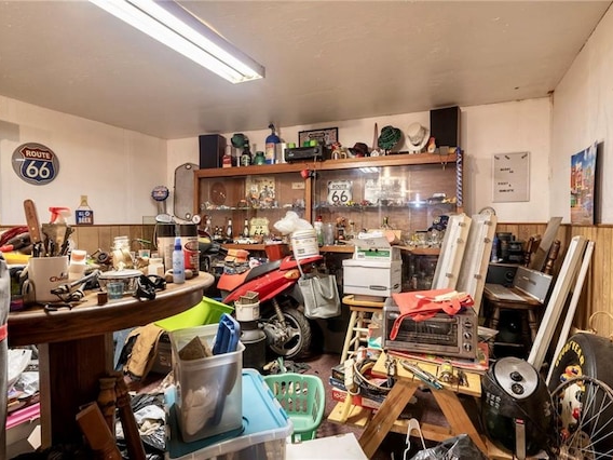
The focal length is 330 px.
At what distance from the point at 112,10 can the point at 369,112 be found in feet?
8.37

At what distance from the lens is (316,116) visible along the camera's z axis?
3.74m

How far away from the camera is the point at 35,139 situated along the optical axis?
11.5 feet

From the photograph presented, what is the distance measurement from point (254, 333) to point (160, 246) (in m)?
1.65

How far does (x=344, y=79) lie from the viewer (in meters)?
2.75

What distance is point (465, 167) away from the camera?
3.36 m

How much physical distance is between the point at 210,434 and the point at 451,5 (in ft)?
7.50

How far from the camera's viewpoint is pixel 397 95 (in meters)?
3.08

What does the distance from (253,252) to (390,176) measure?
1.86 meters

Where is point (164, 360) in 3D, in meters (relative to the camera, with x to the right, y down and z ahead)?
(-1.13, 1.04, 2.69)

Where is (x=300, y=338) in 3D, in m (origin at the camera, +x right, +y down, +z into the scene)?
(-0.05, 0.95, 2.90)

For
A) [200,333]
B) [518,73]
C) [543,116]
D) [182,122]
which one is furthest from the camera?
[182,122]

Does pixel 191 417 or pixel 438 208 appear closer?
pixel 191 417

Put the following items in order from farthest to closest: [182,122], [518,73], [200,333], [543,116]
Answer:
1. [182,122]
2. [543,116]
3. [518,73]
4. [200,333]

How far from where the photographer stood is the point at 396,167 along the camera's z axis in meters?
3.61

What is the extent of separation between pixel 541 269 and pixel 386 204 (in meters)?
1.59

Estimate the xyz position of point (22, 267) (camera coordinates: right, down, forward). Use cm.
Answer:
(-74, 10, 90)

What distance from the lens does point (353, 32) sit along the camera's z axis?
2053mm

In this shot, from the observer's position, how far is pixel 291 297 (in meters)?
3.03

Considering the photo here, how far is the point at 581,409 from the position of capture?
1.38 m

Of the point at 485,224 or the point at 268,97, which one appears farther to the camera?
the point at 268,97

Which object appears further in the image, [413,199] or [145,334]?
[413,199]

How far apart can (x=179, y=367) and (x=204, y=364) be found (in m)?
0.08
